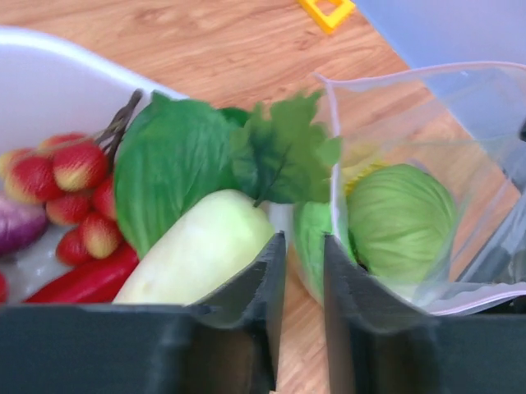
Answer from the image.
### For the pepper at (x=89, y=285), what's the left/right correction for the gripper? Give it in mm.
left by 172

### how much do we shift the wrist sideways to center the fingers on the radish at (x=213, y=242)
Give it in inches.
left by 2.2

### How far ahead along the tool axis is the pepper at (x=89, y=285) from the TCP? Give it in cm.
4.3

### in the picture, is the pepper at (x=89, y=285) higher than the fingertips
no

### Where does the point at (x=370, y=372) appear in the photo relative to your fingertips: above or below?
below

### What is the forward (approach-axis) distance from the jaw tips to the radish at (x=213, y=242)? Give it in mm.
35

